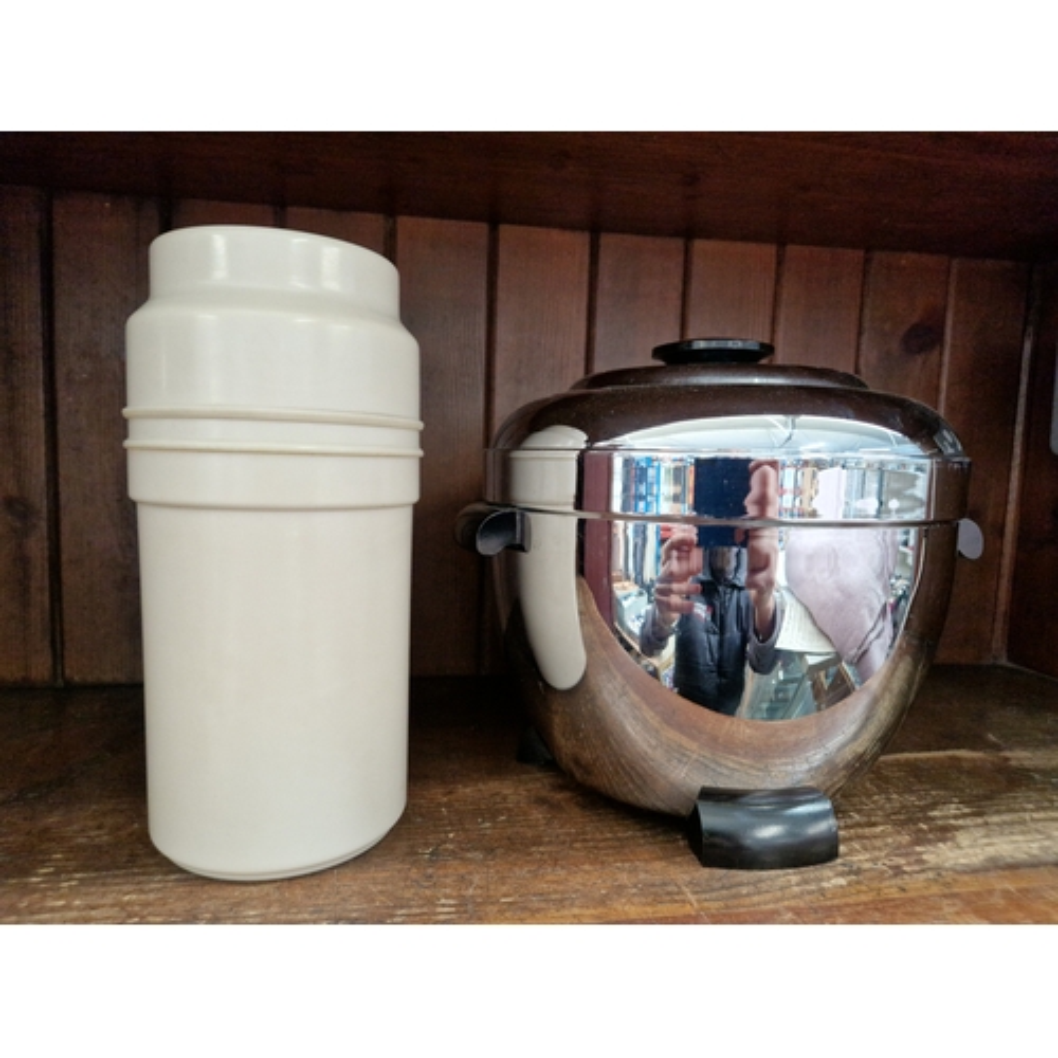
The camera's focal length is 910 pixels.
Roughly how far is the white plastic lid located at 271,265 from the ice bucket lid located at 726,432 in the actual scene?
1: 47 centimeters
2: 20 centimeters
3: 13 centimeters
4: 31 centimeters
Answer:
2
Quick check: the cream thermos flask located at 271,544 wider than 20 centimeters?
1: Yes
2: No
Answer:
2
Which one's longer overall, the cream thermos flask located at 271,544 or the ice bucket lid located at 726,432?
1: the ice bucket lid
2: the cream thermos flask
Answer:
2
